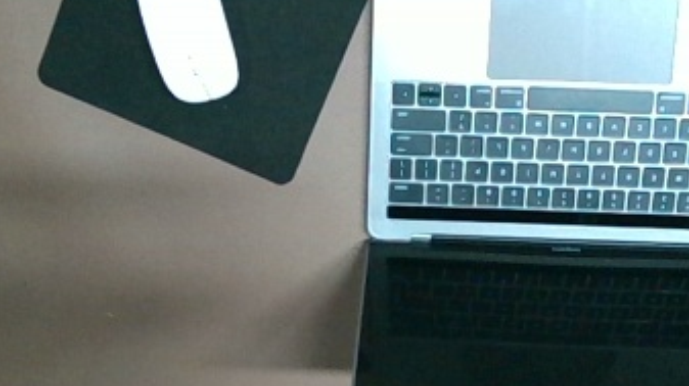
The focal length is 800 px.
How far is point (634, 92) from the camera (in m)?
0.579
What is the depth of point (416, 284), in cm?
55.6
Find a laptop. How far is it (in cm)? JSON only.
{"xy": [575, 117], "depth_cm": 58.4}
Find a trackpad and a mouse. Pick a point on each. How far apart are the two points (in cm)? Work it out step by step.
Trackpad: pixel (569, 23), depth ≈ 57.0 cm
Mouse: pixel (178, 3), depth ≈ 56.0 cm
Gap in the image plane ≈ 27.9 cm
Depth gap = 57.0 - 56.0 = 1.0 cm
Straight-line distance = sqrt(gap in the image plane^2 + depth gap^2) = sqrt(27.9^2 + 1.0^2) = 27.9 cm
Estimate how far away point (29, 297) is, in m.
0.630
